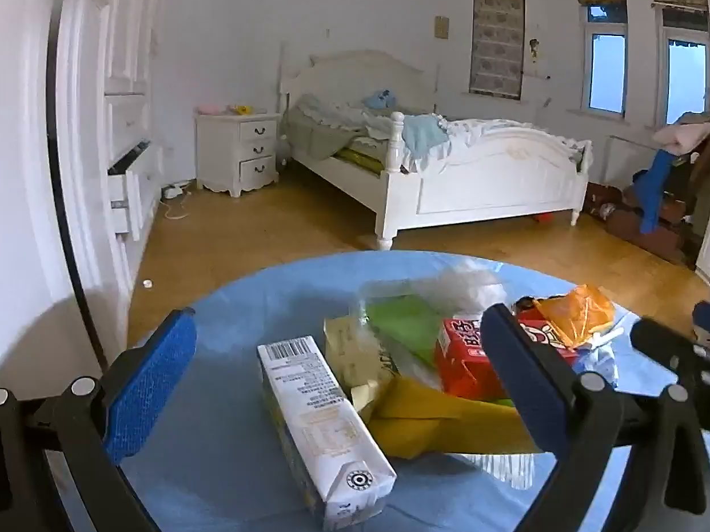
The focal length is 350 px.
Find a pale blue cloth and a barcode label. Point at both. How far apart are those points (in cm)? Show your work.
Pale blue cloth: pixel (211, 477), depth ≈ 15.2 cm
Barcode label: pixel (290, 348), depth ≈ 20.2 cm
Gap across the image ≈ 8.4 cm
Depth gap = 20.2 - 15.2 = 5.0 cm
Distance = √(gap across the image² + depth gap²) = √(8.4² + 5.0²) = 9.8 cm
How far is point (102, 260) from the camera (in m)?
0.758
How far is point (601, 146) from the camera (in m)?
2.830
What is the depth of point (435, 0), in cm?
351.0
